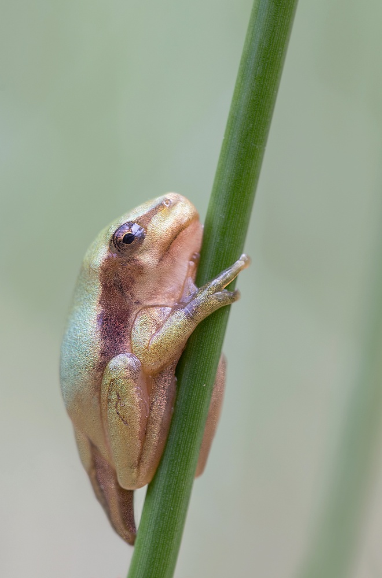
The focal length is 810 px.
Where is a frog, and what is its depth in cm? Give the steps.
Position in the image: (135, 345)
Endpoints: (118, 533), (164, 195)
Apparent size = sqrt((164 - 118)^2 + (533 - 195)^2) = 341 px
Physical size ≈ 2.0 cm
Depth = focal length * physical size / apparent size = 810 * 2.0 / 341 = 4.8 cm
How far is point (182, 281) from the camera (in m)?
0.048
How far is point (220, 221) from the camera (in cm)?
4.0
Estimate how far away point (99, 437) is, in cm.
4.8
